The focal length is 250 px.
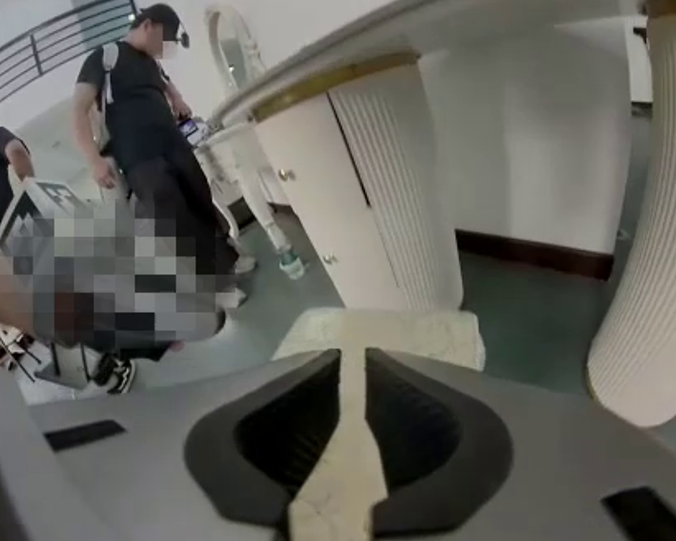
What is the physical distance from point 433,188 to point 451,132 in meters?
0.345

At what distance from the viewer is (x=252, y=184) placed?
1064 mm

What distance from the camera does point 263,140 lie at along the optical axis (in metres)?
0.440

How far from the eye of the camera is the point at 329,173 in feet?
1.406

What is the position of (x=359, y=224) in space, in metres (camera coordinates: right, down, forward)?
(0.043, -0.092, 0.489)

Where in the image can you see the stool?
[384, 331]

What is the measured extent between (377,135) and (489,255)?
70.3cm

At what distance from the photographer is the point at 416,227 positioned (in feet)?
1.670

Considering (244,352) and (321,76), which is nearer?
(321,76)

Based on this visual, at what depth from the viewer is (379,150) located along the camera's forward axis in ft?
1.315

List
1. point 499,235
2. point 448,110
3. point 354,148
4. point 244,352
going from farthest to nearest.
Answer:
point 244,352, point 499,235, point 448,110, point 354,148

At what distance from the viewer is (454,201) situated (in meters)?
0.824

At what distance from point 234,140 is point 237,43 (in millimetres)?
794

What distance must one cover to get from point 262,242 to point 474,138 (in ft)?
4.790

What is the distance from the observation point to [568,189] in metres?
0.511

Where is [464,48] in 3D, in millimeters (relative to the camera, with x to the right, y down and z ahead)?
(342, -583, 454)

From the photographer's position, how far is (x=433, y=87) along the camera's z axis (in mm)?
595

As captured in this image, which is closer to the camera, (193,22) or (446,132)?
(446,132)
